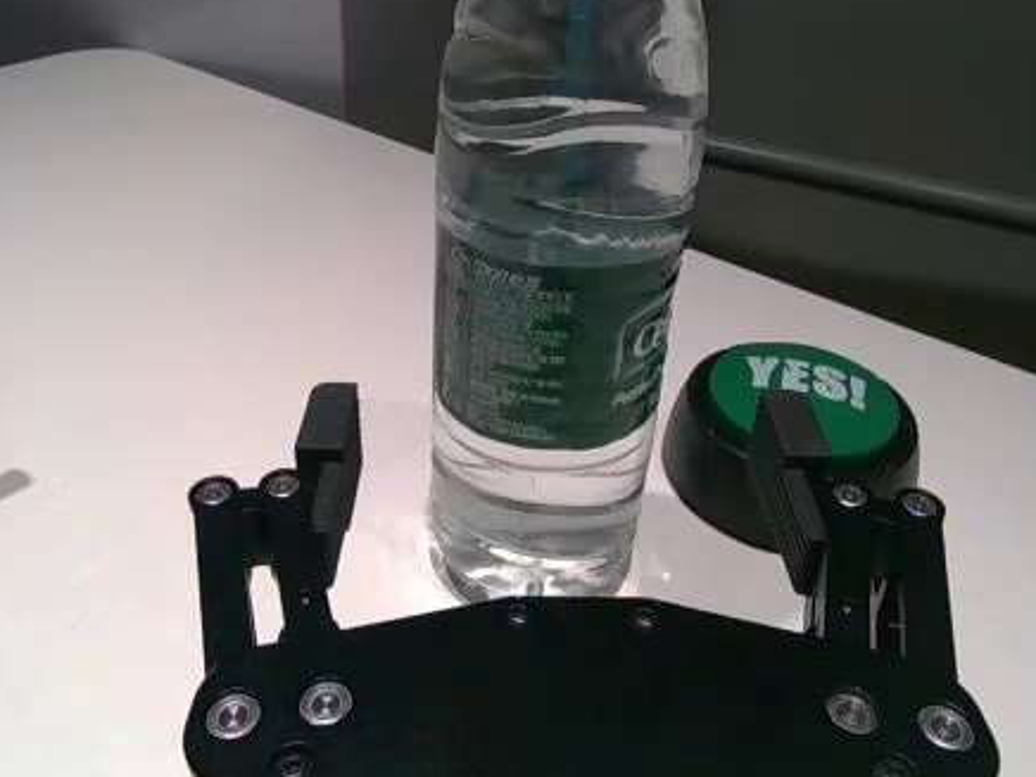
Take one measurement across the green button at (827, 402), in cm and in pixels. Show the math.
Actual size ≈ 5.8 cm
Edge pixels: (710, 373), (899, 421)
Size in the image = √((899 - 710)² + (421 - 373)²) = 195 px
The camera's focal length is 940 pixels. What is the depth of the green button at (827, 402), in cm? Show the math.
Depth = focal length × actual size / size in the image = 940 × 5.8 / 195 = 28.0 cm
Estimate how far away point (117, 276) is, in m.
0.436
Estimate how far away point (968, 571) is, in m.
0.278
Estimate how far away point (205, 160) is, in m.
0.553
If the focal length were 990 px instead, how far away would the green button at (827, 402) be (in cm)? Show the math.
Depth = focal length × actual size / size in the image = 990 × 5.8 / 195 = 29.4 cm
